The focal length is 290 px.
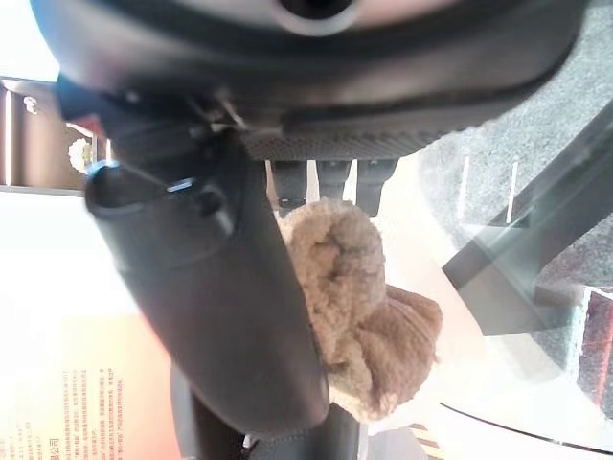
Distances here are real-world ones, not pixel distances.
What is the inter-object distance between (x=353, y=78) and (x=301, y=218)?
0.044m

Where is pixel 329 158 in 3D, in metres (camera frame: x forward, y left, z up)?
(0.079, -0.006, 0.022)

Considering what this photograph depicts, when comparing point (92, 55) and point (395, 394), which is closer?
point (92, 55)

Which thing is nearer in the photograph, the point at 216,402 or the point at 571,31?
the point at 571,31

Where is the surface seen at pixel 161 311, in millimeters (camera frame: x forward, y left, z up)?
(67, 33, -17)

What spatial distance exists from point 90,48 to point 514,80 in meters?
0.072

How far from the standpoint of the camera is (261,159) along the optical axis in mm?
75

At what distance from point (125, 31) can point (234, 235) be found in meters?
0.036

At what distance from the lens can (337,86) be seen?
5.2 centimetres

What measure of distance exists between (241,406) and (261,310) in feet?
0.129

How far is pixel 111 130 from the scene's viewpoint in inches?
2.15

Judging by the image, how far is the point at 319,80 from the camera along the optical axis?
0.166ft

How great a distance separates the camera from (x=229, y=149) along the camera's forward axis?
58 millimetres

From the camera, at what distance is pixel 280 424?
97mm

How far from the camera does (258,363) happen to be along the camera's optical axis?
80 millimetres

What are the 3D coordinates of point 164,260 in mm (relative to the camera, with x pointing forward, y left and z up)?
(60, 29, -5)

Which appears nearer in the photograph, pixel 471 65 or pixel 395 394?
pixel 471 65

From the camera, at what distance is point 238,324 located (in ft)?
0.234

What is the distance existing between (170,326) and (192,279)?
0.053ft

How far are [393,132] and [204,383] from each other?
0.271 feet

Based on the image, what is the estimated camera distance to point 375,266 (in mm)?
88
